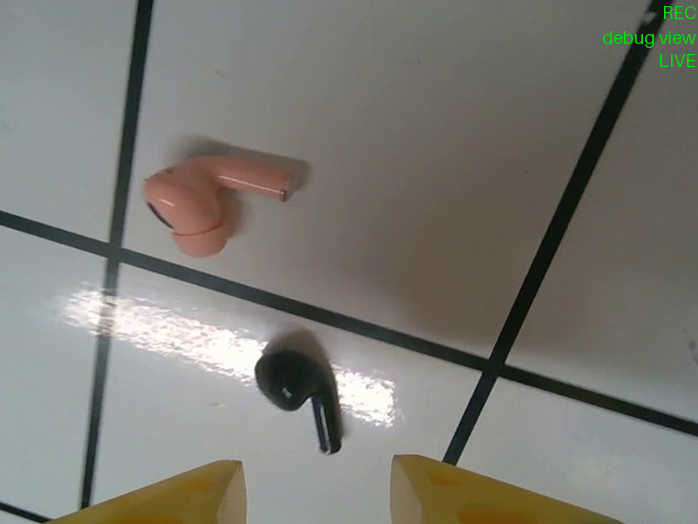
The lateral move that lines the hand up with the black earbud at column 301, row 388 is 0.3 cm to the left.
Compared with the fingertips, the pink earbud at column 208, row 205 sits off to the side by 2.3 cm to the left.
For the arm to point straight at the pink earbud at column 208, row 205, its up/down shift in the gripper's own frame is 4.4 cm up.
